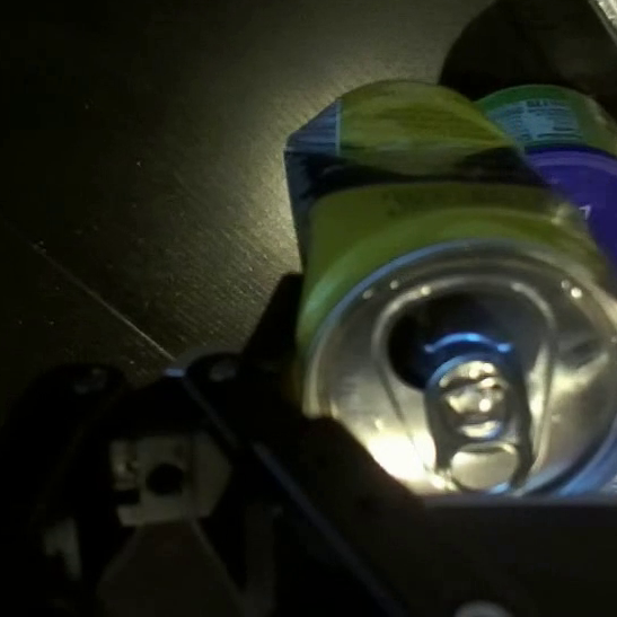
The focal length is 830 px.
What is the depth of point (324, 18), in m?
0.335
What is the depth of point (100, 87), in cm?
36.3
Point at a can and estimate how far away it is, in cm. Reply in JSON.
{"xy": [474, 347], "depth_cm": 13.6}
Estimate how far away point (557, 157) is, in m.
0.286
